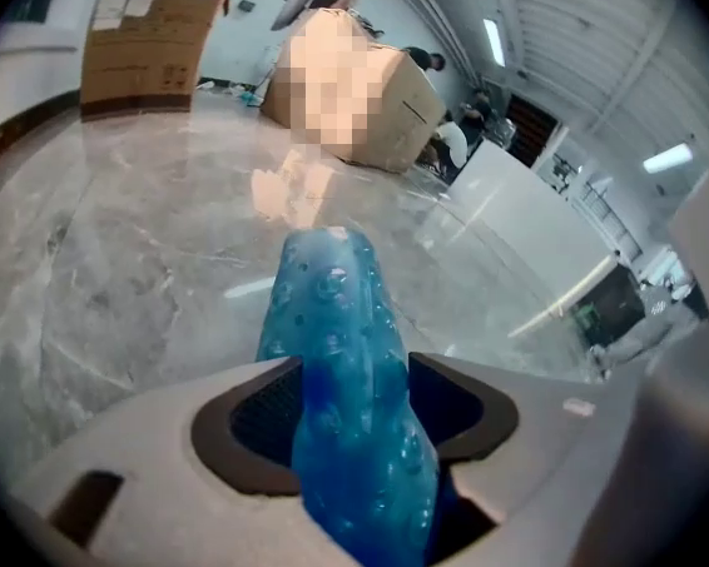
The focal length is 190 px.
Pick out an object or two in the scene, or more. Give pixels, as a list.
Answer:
- mat [328,313]

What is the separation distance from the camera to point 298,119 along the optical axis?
2.094 ft

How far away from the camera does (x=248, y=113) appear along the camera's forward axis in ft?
2.187

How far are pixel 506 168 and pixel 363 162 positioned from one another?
1243 millimetres

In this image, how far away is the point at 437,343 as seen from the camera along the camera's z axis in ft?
0.806

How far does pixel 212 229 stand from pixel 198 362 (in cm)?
16.3

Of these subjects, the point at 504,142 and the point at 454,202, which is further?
the point at 504,142

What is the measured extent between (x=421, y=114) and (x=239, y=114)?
33.09 inches

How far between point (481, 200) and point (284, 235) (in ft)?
5.280

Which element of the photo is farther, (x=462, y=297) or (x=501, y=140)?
(x=501, y=140)

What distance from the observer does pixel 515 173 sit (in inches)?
40.34

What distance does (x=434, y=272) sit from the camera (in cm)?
37.0

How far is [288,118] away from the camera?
662mm

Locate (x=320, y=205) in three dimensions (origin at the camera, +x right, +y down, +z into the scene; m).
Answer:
(-0.067, -0.150, 0.344)

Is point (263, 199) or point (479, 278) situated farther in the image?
point (479, 278)

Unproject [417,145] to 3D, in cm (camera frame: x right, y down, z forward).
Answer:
(33.8, -71.9, 81.9)

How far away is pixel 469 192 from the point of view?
1.300 m

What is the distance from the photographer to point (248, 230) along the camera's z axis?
22.6cm
